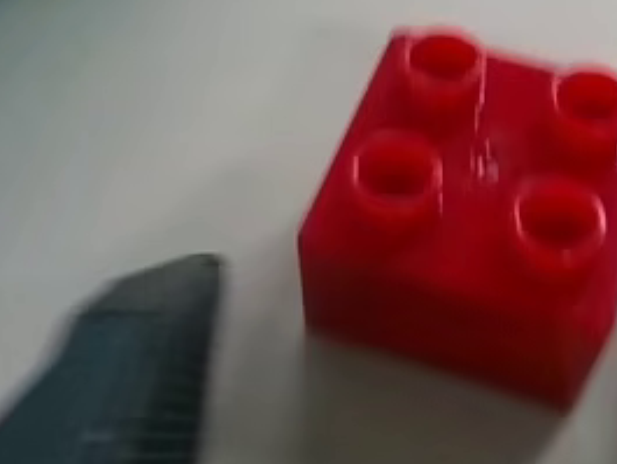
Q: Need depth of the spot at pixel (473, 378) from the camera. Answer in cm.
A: ~10.3 centimeters.
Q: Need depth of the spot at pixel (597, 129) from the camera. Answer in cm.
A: ~9.3 centimeters.
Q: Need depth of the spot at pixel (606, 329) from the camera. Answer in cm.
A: ~8.8 centimeters.
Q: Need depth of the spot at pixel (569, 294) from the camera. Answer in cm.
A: ~8.6 centimeters.
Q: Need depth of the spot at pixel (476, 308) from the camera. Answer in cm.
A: ~9.0 centimeters.
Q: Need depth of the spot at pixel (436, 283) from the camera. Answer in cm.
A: ~9.0 centimeters.
